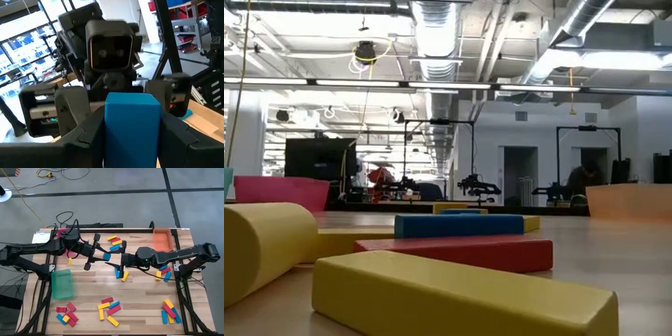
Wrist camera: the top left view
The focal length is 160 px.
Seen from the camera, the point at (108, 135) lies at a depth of 79 mm.
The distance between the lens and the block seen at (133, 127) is 78 mm.
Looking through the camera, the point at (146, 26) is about 3931 mm away.
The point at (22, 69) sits 3475 mm from the camera.
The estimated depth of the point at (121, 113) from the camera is 77 mm.
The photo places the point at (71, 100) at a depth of 140 mm.
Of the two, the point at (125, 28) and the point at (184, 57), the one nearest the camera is the point at (125, 28).
